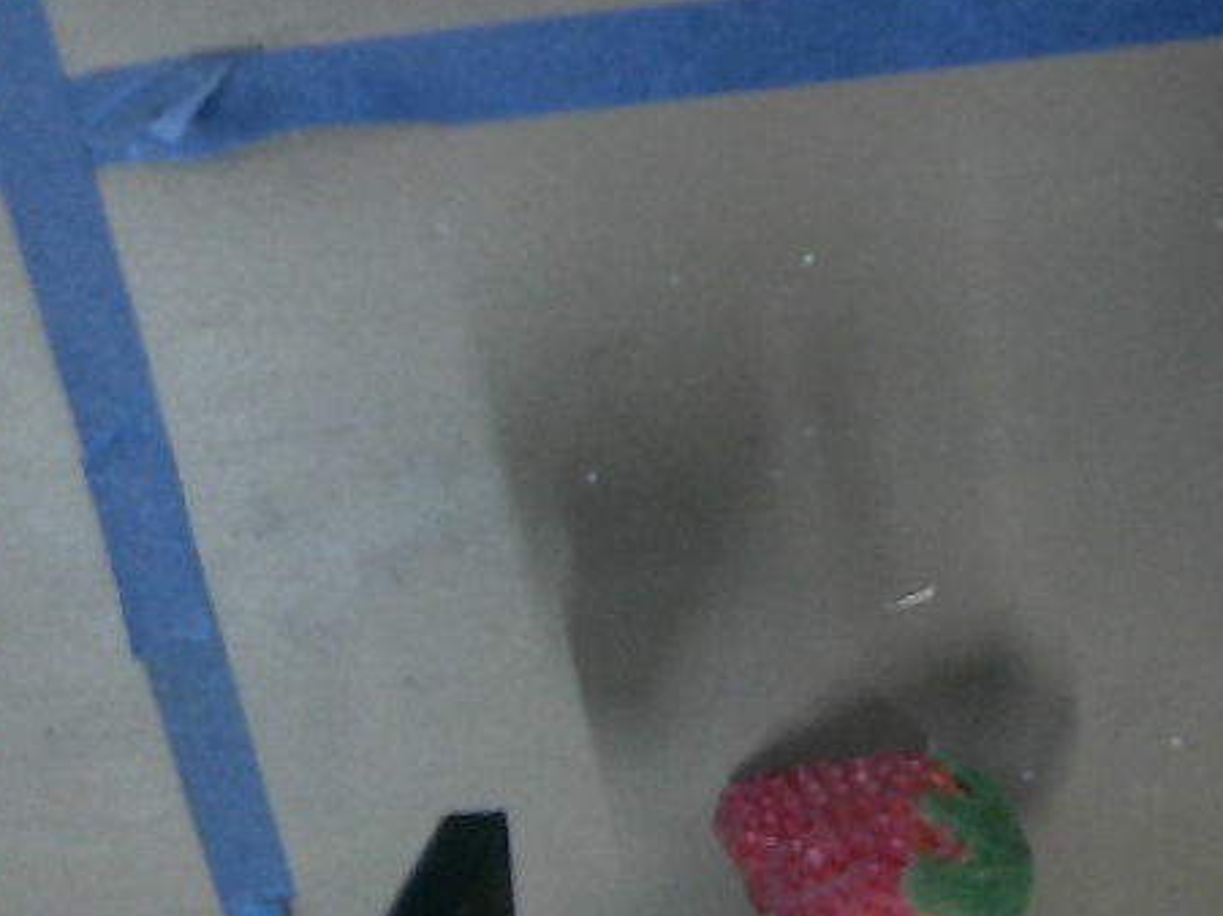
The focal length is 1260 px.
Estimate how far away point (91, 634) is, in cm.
15.3
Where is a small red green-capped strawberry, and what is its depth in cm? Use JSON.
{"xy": [881, 862], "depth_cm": 14.3}
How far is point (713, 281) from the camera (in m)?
0.145
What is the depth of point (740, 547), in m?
0.156
